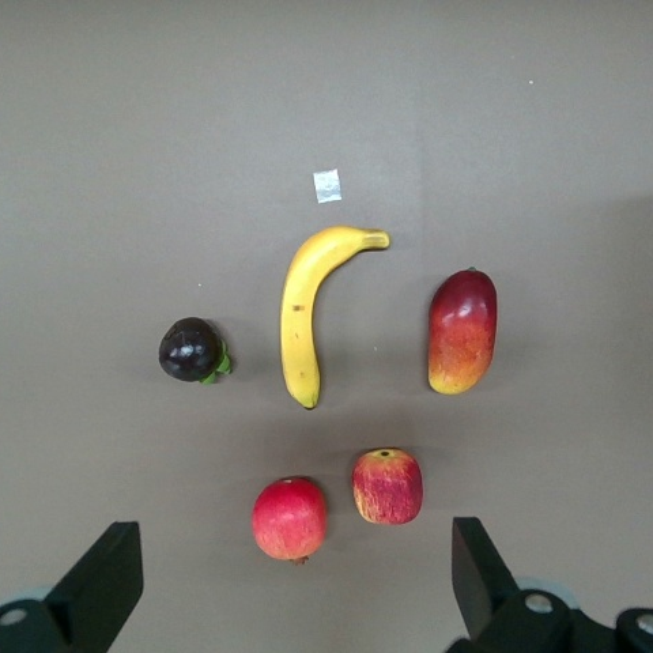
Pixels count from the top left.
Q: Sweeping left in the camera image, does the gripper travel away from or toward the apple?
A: Away from
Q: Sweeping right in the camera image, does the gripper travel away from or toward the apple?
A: Toward
